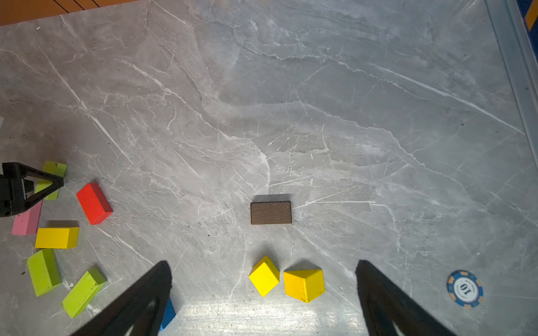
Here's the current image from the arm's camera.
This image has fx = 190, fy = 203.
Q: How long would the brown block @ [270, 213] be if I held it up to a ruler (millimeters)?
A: 60
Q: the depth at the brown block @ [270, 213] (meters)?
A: 0.275
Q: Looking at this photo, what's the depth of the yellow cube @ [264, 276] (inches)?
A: 9.8
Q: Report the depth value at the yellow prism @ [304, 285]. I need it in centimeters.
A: 24.3
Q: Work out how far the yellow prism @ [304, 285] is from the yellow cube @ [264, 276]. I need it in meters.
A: 0.052
